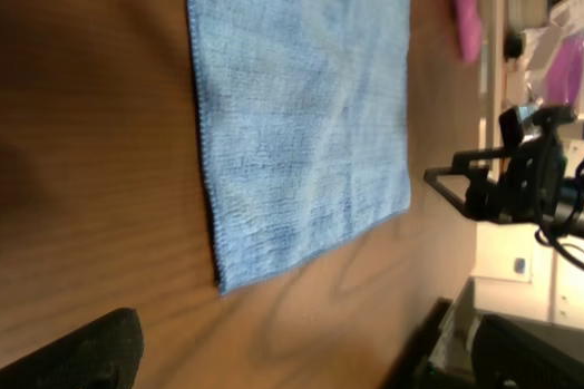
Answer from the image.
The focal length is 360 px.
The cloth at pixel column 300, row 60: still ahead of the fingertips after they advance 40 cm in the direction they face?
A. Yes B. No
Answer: B
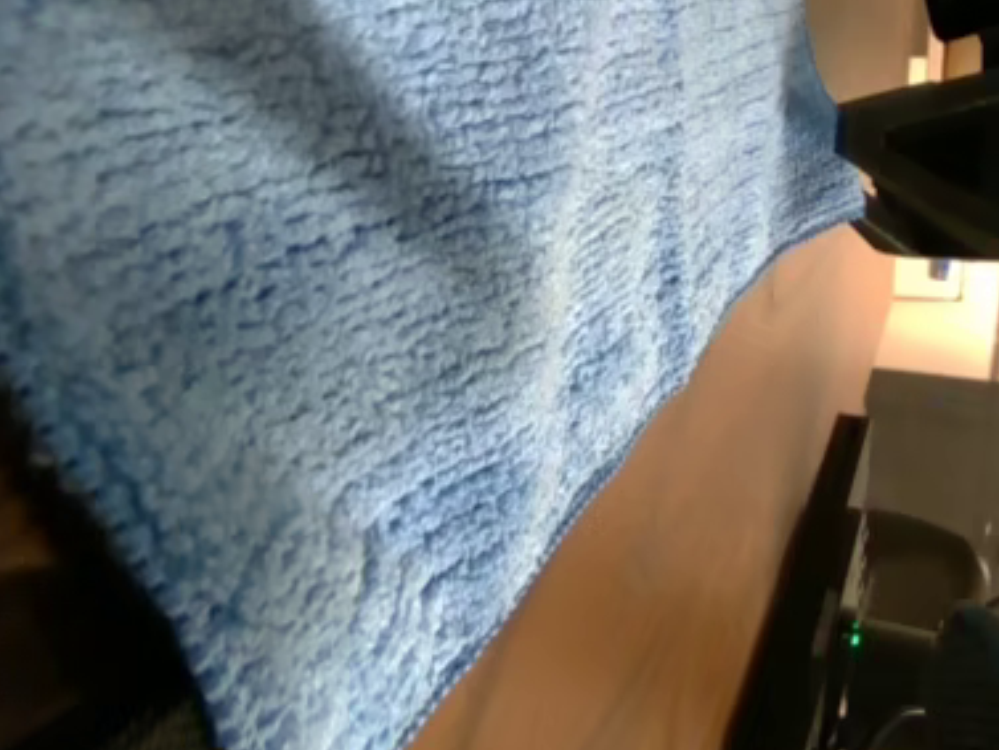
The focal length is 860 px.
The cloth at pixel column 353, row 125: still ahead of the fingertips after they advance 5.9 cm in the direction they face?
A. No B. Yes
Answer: A
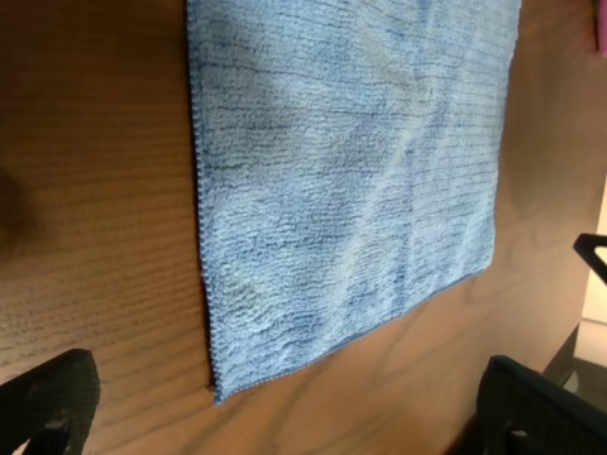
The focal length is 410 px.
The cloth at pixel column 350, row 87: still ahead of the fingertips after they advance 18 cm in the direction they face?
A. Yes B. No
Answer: B
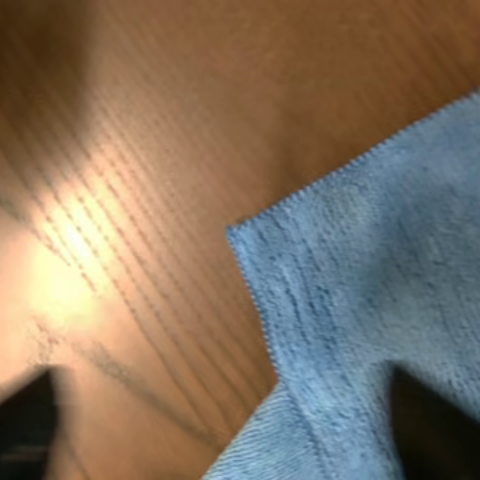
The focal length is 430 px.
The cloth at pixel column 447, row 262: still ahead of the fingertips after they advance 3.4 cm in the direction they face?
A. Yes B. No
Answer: A
